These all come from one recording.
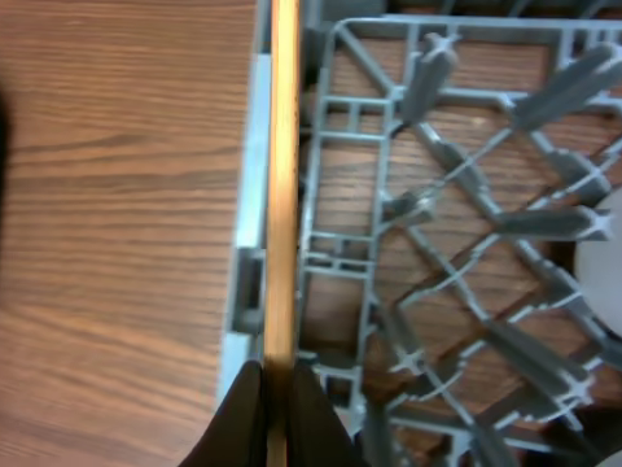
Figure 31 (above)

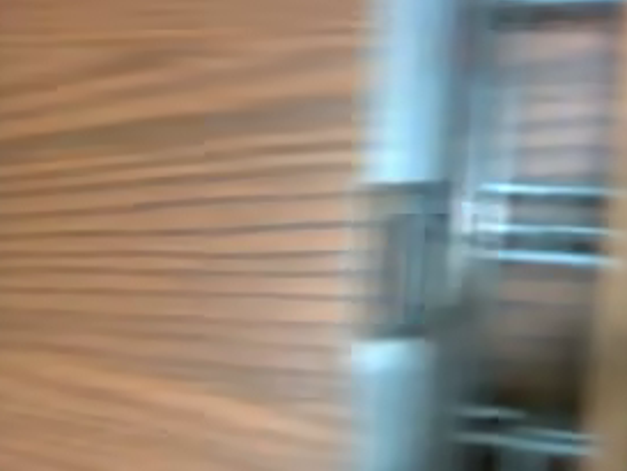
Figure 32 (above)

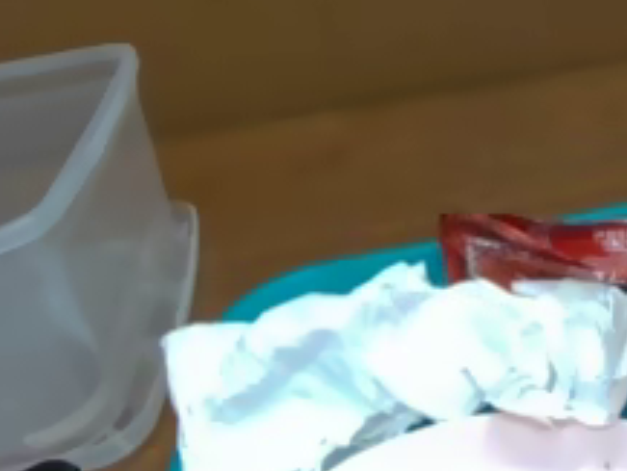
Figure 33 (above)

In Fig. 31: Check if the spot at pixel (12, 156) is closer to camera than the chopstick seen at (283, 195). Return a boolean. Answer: False
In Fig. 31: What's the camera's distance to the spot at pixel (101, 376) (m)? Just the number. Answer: 0.253
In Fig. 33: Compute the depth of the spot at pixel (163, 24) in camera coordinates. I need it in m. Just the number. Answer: 0.608
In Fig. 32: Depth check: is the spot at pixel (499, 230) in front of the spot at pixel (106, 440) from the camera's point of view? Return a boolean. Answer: True
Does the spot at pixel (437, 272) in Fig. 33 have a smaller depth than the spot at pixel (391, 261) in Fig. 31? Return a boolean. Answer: False
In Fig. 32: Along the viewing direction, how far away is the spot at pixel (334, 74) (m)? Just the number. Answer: 0.253
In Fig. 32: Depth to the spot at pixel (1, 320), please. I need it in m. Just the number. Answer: 0.285
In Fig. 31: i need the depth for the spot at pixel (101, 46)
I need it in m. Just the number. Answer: 0.256
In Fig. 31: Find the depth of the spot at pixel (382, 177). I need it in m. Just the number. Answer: 0.225
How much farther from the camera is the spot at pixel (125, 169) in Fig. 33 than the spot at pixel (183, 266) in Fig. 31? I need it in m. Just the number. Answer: 0.176
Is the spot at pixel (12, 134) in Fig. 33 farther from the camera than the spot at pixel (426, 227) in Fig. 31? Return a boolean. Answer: True
